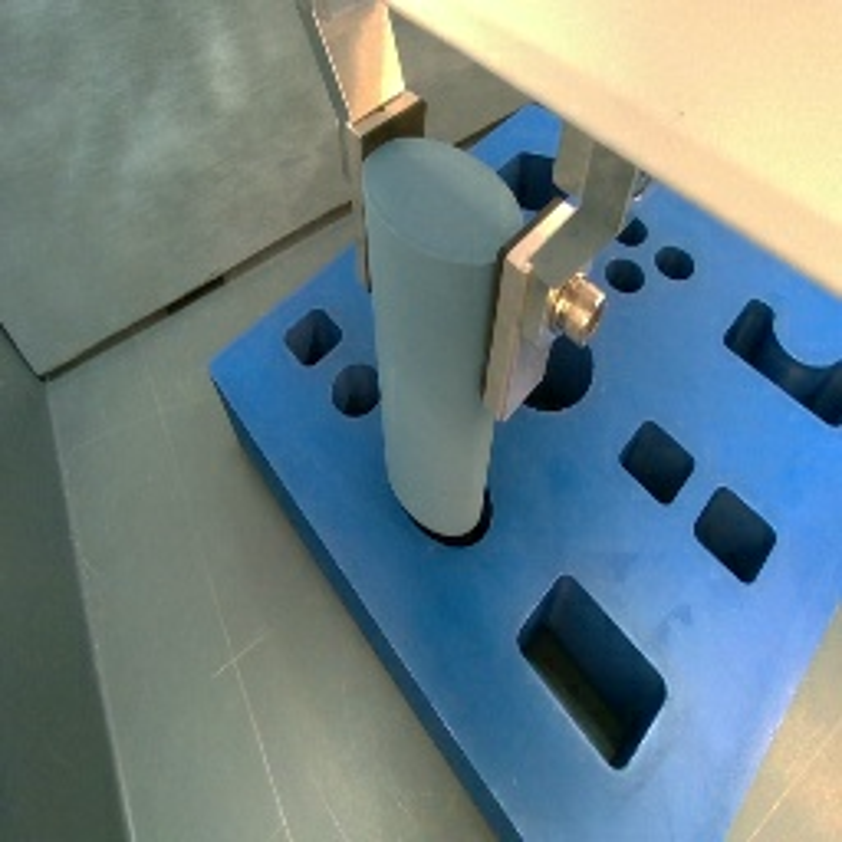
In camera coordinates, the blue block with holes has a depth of 0.18 m.
